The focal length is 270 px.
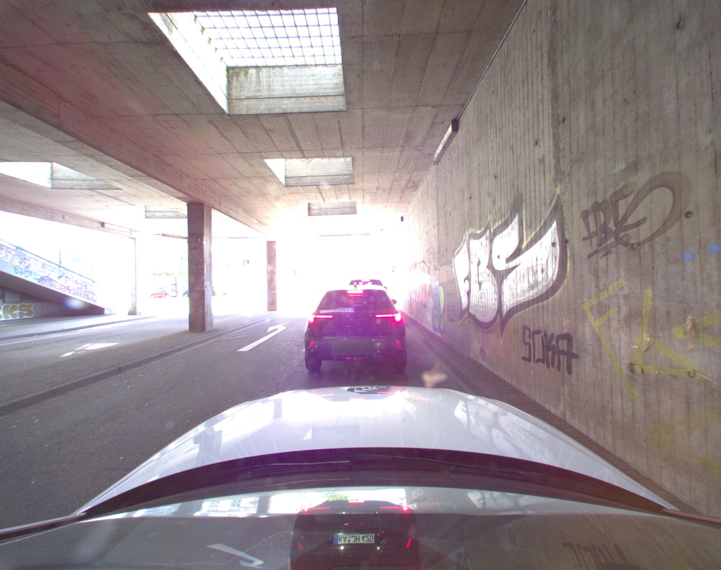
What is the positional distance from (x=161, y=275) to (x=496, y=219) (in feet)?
188

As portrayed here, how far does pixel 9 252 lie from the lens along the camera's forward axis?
11426 millimetres

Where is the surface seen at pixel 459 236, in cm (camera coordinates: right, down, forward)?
(199, -99, 575)

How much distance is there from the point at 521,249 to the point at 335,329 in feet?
9.53

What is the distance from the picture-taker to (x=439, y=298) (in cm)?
744

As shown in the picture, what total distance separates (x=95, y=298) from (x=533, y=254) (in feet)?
68.2

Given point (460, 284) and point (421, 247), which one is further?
point (421, 247)

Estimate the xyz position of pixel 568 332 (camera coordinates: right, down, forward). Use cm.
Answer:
(205, 49, 272)

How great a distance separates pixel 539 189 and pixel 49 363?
930 cm

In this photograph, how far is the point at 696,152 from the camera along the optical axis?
166 cm

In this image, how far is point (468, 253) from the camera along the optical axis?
5.28 metres

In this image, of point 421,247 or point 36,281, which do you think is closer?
point 421,247

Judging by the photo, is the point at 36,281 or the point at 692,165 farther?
the point at 36,281

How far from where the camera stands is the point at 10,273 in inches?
450

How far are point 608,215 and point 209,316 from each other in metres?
9.80

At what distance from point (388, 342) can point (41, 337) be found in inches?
495

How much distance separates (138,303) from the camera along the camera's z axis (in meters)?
15.7

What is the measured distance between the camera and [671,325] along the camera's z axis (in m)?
1.79

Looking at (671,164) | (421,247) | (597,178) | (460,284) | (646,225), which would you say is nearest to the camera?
(671,164)

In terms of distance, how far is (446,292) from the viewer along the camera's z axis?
21.8 ft

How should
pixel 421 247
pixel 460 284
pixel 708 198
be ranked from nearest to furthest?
pixel 708 198 < pixel 460 284 < pixel 421 247

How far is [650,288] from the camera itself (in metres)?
1.93

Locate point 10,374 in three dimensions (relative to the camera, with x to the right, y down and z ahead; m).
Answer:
(-5.87, 1.49, 4.46)
